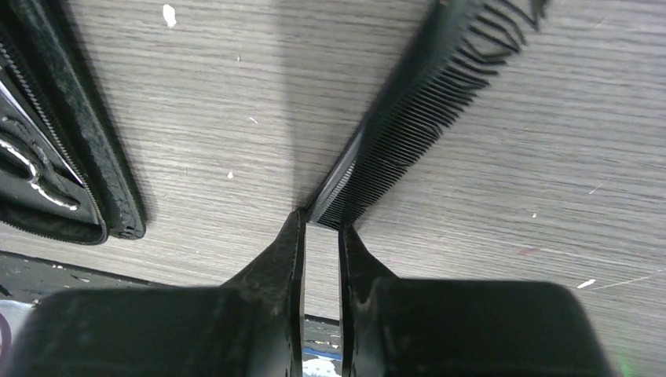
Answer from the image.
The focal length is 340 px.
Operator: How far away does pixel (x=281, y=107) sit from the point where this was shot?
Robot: Roughly 9.8 centimeters.
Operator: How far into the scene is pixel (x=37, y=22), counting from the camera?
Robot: Roughly 8.8 centimeters.
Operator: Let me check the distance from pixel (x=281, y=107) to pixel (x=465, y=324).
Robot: Roughly 8.0 centimeters.
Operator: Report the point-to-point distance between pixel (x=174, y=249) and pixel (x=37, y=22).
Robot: Roughly 11.8 centimeters.
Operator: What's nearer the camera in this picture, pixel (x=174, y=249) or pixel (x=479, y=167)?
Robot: Pixel (x=479, y=167).
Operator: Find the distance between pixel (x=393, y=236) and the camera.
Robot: Roughly 13.6 centimeters.
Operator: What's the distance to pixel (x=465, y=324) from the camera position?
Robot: Roughly 3.2 centimeters.
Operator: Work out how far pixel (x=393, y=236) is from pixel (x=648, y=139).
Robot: Roughly 8.2 centimeters.
